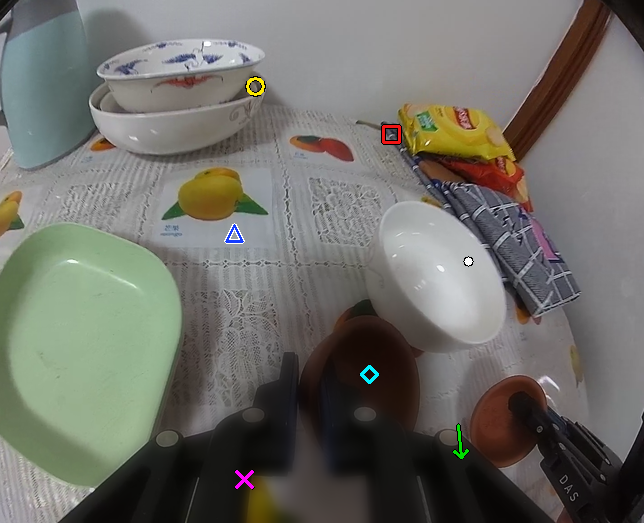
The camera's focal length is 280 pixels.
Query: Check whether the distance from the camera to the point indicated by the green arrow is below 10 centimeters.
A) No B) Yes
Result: B
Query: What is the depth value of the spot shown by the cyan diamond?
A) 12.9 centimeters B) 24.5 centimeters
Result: A
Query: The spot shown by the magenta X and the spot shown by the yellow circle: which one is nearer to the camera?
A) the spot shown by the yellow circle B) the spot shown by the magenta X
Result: B
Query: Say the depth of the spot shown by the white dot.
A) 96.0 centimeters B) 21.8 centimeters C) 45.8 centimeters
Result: B
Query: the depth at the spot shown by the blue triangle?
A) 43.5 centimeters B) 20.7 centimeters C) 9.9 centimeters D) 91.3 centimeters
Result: B
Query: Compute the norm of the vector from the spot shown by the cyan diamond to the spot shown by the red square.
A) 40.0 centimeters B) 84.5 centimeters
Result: A
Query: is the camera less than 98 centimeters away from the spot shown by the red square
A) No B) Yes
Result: B
